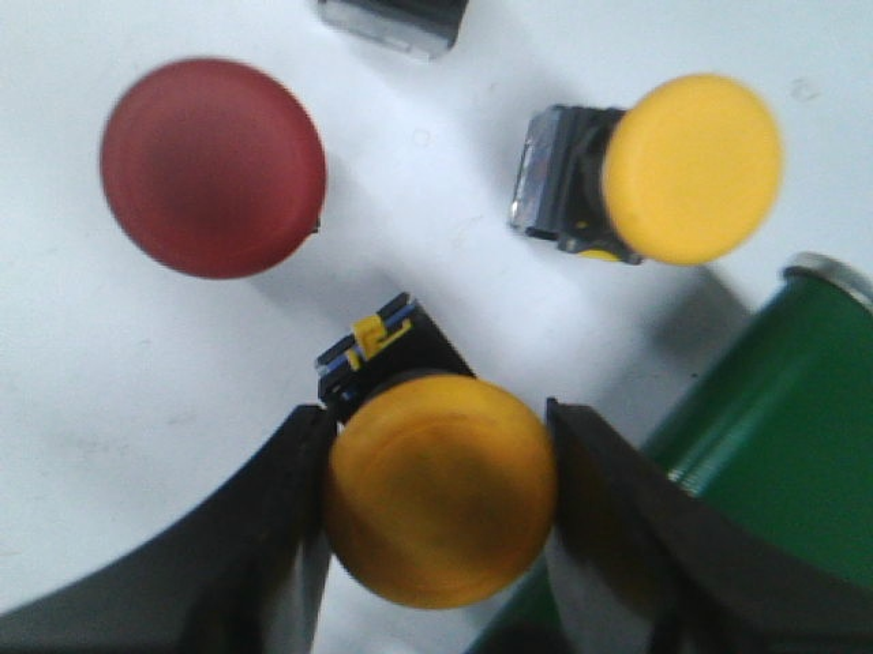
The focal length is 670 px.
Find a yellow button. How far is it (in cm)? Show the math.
Location: (692, 164)
Edges: (691, 75), (691, 263)
Size in pixels = 263 − 75 = 188 px
Real size ≈ 3.8 cm
Depth = focal length × real size / size in pixels = 670 × 3.8 / 188 = 13.5 cm
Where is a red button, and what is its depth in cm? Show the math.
Location: (213, 173)
Edges: (213, 60), (213, 277)
Size in pixels = 277 − 60 = 217 px
Real size ≈ 3.7 cm
Depth = focal length × real size / size in pixels = 670 × 3.7 / 217 = 11.4 cm
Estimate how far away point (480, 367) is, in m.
0.213
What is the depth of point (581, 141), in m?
0.159
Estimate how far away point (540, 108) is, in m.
0.204
